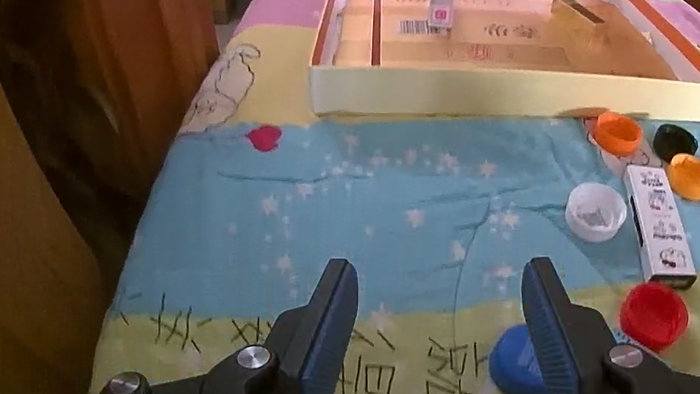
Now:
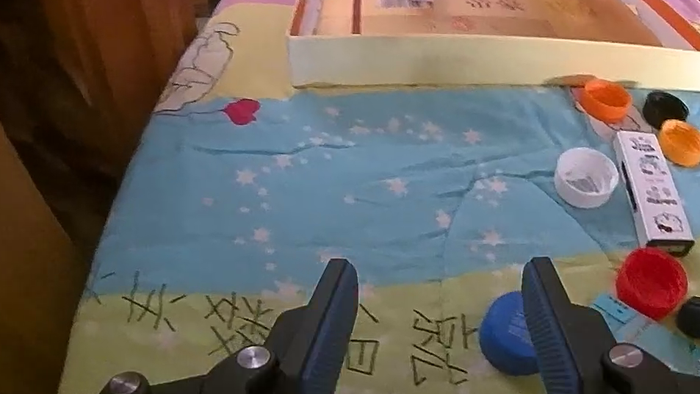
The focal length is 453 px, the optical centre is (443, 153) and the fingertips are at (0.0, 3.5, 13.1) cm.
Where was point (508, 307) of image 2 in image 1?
[517, 338]
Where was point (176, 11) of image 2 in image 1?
[199, 31]
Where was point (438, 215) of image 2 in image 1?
[453, 246]
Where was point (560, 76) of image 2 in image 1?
[573, 108]
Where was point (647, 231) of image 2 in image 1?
[652, 266]
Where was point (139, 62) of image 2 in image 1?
[162, 83]
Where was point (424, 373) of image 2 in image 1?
out of view
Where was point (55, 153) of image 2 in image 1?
[81, 177]
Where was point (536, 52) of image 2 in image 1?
[551, 85]
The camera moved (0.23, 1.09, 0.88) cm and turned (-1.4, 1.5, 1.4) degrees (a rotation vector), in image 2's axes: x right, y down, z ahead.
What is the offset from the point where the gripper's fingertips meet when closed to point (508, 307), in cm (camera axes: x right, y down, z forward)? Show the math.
Same point in image 1: (517, 338)
Lens distortion: too large to triangulate
Estimated depth ≈ 15.0 cm
Right of the camera ≈ 2.2 cm
Down from the camera ≈ 5.4 cm
From the fingertips = (right, down, depth) - fingertips = (2.2, 5.4, 15.0) - (0.0, 3.5, 13.1) = (2.2, 1.9, 1.9) cm
Between the fingers? no
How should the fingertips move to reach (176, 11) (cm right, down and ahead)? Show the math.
Same point in image 1: (199, 31)
Lens distortion: too large to triangulate
Estimated depth ≈ 25.7 cm
Right of the camera ≈ -18.1 cm
Down from the camera ≈ -9.6 cm
From the fingertips = (right, down, depth) - fingertips = (-18.1, -9.6, 25.7) - (0.0, 3.5, 13.1) = (-18.1, -13.1, 12.6) cm
Between the fingers? no
